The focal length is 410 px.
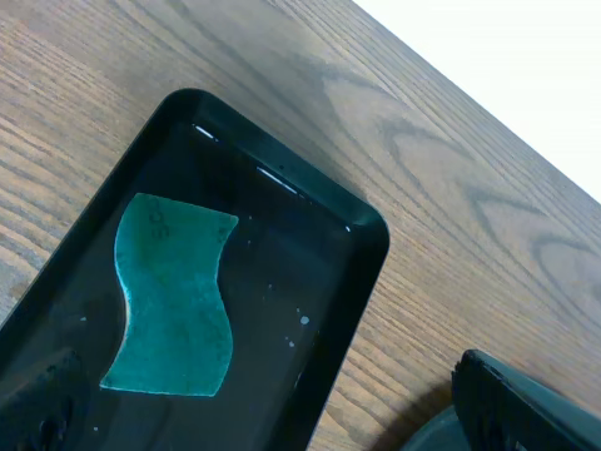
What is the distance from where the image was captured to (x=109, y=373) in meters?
0.219

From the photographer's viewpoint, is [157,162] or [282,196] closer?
[157,162]

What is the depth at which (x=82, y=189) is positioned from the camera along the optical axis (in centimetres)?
25.7

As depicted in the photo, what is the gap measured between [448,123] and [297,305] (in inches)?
9.59

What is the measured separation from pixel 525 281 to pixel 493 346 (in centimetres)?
7.9

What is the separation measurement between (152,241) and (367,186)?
0.192 meters

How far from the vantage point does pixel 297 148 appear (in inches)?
13.10

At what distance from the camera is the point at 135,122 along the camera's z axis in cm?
28.0

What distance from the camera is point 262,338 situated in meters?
0.289

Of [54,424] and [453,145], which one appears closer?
[54,424]

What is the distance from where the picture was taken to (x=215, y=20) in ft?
1.055

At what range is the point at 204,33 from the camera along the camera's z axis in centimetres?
31.5

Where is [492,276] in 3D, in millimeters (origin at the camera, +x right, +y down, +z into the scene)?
(183, 48, 400)

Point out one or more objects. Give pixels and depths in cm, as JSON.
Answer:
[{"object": "sponge", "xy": [173, 301], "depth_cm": 23.9}, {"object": "rectangular black tray", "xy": [351, 271], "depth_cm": 32.0}]

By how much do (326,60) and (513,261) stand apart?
267 mm

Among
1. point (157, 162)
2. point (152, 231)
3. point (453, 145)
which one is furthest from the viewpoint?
point (453, 145)

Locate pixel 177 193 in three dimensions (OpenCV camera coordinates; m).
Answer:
(-0.087, -0.022, 0.280)

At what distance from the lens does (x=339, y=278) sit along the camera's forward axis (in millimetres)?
320
